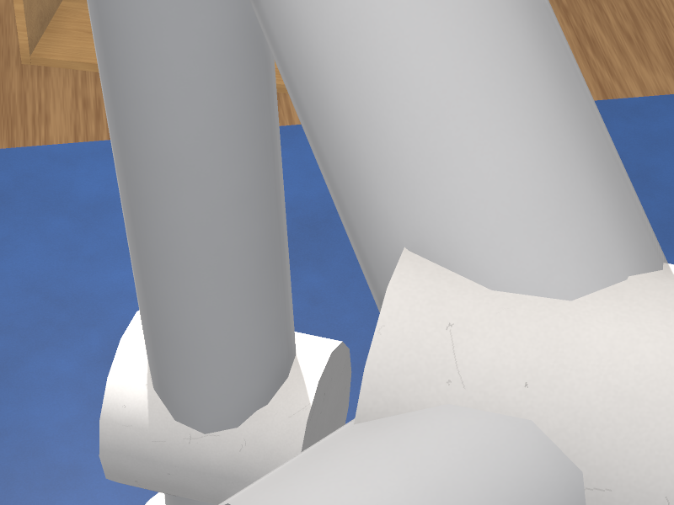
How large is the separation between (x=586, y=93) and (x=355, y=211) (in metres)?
0.05

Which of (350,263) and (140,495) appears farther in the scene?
(350,263)

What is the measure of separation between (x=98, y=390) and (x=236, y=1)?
0.36 m

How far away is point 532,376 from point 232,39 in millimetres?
229

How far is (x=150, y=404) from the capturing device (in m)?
0.64

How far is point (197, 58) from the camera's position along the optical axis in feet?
1.66

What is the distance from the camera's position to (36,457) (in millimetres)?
795

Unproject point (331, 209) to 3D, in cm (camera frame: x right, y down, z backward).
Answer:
(-0.3, -2.3, -93.1)

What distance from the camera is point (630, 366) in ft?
0.98

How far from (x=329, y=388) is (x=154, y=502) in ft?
0.39

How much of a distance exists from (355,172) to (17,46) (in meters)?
2.18

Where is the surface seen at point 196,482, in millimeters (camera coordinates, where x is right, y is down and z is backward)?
(-50, 83, -640)

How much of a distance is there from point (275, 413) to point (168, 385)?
0.04m

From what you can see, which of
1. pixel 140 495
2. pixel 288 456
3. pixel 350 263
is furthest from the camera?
pixel 350 263

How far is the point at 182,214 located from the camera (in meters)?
0.55

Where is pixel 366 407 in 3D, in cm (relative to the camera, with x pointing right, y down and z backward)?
(0.5, 2.7, -30.5)

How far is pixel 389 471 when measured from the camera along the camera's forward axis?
0.955 feet

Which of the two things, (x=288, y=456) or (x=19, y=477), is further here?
(x=19, y=477)

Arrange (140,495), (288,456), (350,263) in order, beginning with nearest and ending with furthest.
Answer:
(288,456) < (140,495) < (350,263)

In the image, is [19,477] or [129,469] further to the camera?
[19,477]

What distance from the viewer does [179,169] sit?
0.54 m

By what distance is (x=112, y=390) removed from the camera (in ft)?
2.09

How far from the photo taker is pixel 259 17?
0.35 meters
